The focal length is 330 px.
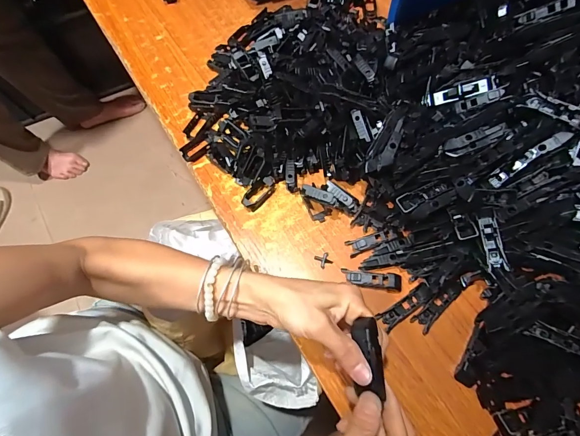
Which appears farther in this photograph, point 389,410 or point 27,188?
point 27,188

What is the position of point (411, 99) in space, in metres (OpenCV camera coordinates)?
(0.155, -0.151, 0.414)

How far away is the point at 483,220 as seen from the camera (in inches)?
13.81

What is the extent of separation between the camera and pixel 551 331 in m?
0.319

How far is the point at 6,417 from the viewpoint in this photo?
168 mm

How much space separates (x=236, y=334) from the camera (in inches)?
15.84

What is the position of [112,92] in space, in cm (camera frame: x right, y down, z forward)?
(-65.6, -46.4, 122.6)

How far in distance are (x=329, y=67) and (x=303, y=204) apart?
0.593ft

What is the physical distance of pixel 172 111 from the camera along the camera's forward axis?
19.31 inches

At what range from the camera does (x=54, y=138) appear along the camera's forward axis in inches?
47.20

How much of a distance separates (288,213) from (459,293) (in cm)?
22.0

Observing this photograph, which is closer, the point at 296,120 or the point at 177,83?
the point at 296,120

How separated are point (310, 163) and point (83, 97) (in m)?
1.003

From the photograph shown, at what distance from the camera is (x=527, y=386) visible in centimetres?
30.6

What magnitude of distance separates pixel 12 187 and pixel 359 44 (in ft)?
4.055

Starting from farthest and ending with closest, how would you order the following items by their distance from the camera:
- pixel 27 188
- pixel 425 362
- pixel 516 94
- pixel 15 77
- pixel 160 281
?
1. pixel 27 188
2. pixel 15 77
3. pixel 516 94
4. pixel 425 362
5. pixel 160 281

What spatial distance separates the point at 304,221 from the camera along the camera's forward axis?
1.366 feet

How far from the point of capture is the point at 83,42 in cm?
101.3

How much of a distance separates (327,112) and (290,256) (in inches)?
7.11

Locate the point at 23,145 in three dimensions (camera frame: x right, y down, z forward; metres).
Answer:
(-0.830, -0.227, 1.039)

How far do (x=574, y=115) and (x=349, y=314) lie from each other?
315 mm

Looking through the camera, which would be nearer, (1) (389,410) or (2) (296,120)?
(1) (389,410)

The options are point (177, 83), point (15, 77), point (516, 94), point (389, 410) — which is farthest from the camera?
point (15, 77)
